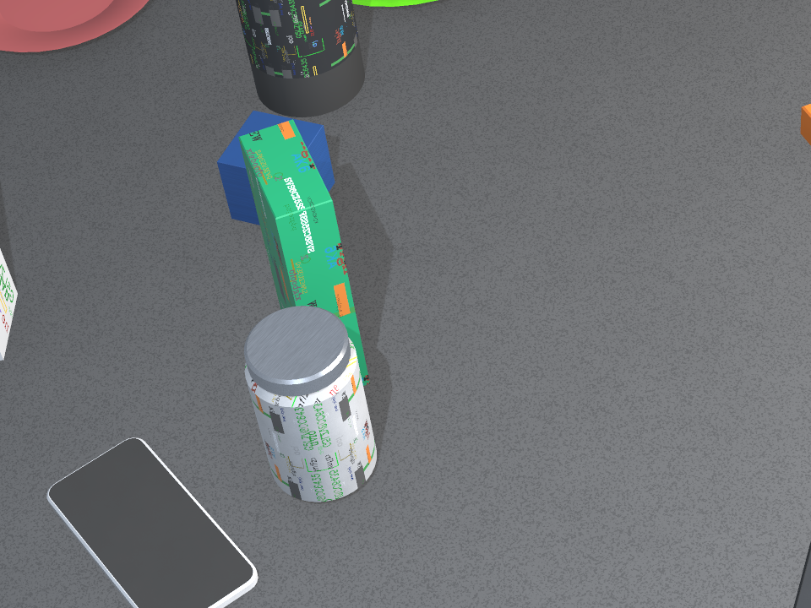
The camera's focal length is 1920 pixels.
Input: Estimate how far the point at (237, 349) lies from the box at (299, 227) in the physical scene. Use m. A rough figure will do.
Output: 0.2 meters
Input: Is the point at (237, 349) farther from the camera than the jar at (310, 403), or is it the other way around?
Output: the point at (237, 349)
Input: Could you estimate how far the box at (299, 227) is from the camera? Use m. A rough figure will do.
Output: 1.2 meters
